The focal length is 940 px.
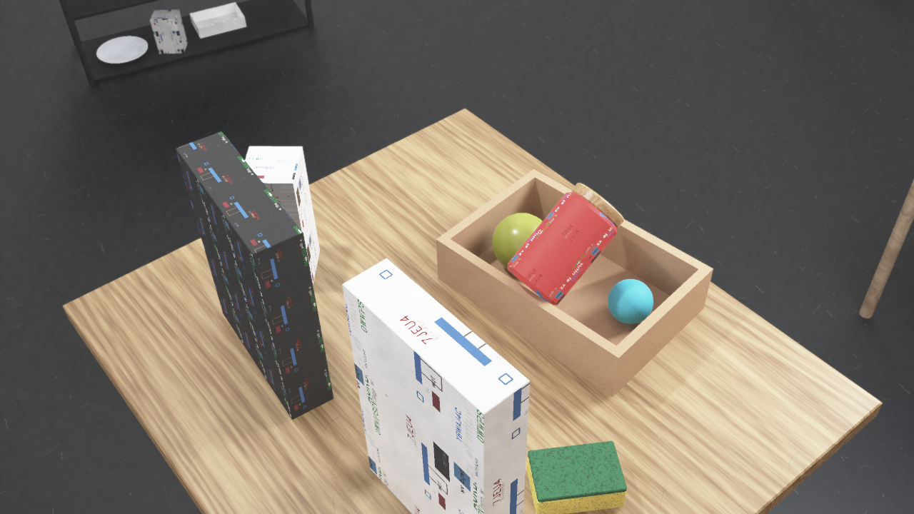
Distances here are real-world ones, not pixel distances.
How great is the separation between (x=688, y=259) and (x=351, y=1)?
225.6cm

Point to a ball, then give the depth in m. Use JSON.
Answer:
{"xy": [630, 301], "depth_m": 1.194}

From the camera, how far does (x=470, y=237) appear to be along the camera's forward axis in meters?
1.29

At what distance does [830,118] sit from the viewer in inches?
104.77

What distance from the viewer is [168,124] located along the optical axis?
270.5 centimetres

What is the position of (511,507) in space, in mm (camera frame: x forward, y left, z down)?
(907, -53, 242)

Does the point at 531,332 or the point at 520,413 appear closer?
the point at 520,413

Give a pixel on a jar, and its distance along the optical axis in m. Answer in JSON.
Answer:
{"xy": [565, 243], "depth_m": 1.150}

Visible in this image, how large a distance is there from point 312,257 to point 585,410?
428mm

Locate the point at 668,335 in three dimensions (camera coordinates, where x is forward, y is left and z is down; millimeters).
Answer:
(1197, -268, 100)

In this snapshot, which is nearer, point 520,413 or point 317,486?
point 520,413

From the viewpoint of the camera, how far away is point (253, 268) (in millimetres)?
968

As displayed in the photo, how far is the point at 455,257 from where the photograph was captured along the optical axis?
4.074 ft

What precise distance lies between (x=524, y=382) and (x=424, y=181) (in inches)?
28.11

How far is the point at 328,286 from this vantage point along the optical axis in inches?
51.10

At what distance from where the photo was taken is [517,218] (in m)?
1.26

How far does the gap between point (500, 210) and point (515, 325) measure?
0.18 metres

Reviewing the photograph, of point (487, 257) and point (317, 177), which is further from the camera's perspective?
point (317, 177)

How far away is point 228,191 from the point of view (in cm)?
101.3
